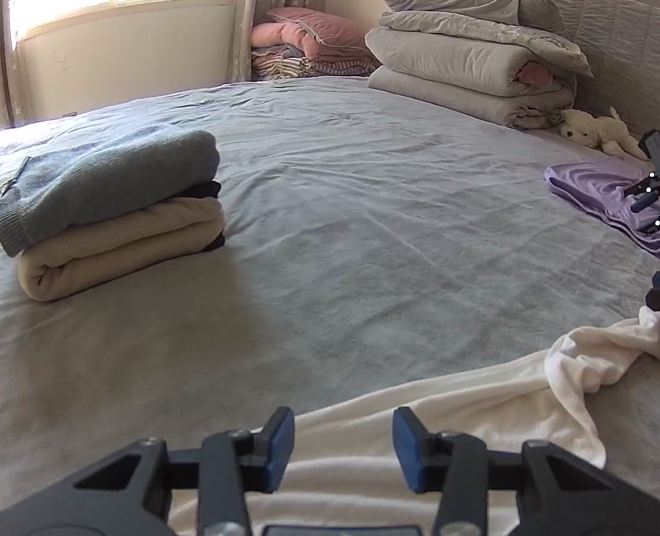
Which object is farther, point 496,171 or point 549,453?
point 496,171

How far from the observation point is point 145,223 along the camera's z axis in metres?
0.310

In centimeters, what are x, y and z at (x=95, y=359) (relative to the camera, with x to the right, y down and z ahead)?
(-15.6, 5.5, 23.0)

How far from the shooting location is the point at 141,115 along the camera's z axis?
96.0 cm

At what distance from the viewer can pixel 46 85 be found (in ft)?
5.401

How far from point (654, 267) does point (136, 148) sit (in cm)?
58.9

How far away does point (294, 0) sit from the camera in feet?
7.252

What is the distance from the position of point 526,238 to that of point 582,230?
0.124 m

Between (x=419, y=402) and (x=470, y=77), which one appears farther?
(x=470, y=77)

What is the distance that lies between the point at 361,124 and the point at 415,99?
0.539 meters

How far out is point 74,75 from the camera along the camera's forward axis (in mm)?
1732

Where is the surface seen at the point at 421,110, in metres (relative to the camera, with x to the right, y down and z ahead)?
(0.253, -0.454, 1.067)

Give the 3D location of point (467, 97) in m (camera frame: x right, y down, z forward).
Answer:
(0.399, -0.518, 1.076)

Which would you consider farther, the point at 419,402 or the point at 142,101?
the point at 142,101

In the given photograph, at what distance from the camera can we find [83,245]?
283 mm

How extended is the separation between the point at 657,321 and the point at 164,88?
2497 mm

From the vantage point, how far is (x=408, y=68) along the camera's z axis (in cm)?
120.7

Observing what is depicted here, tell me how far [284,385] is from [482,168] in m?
0.538

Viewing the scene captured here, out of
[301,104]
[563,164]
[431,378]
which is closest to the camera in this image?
[431,378]

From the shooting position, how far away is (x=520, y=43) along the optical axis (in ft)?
3.130

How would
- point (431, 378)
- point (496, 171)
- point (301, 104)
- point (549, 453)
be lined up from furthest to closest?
point (301, 104)
point (496, 171)
point (431, 378)
point (549, 453)

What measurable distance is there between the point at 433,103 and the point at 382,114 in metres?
0.342

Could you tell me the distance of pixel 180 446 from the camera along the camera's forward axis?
0.183 metres
